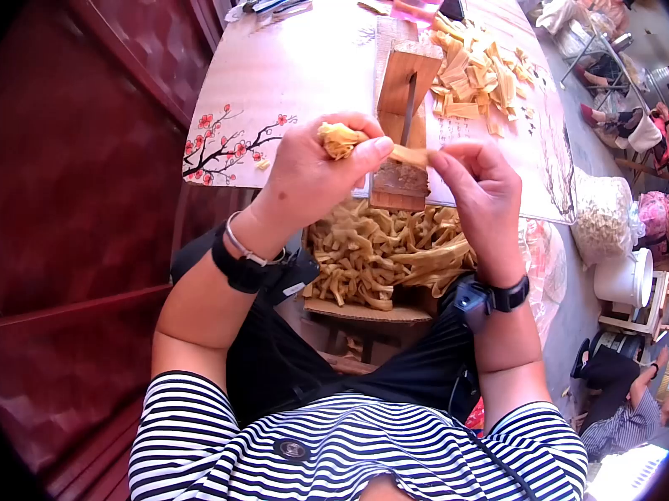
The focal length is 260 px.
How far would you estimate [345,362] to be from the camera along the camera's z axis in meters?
0.482

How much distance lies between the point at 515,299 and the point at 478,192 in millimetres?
124

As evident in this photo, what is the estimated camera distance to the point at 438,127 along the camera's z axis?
274 millimetres

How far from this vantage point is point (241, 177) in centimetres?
26.8

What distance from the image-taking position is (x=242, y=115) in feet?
0.871

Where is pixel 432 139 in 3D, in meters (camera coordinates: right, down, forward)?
(0.120, -0.136, 0.277)

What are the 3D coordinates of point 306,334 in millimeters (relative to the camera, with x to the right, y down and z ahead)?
(-88, 260, 761)

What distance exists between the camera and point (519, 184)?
17.8 centimetres

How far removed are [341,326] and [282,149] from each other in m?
0.656

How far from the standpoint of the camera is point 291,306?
75.7 centimetres

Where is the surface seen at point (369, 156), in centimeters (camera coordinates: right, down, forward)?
(2.6, -7.0, 18.2)

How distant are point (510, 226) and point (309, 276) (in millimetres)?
203

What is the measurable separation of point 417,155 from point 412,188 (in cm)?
4.2

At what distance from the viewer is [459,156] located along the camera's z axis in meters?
0.204

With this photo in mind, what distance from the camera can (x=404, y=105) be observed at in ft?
0.755

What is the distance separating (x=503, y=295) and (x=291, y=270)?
0.220 metres

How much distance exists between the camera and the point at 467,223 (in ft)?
0.667

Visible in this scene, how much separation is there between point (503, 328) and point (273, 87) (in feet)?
1.325
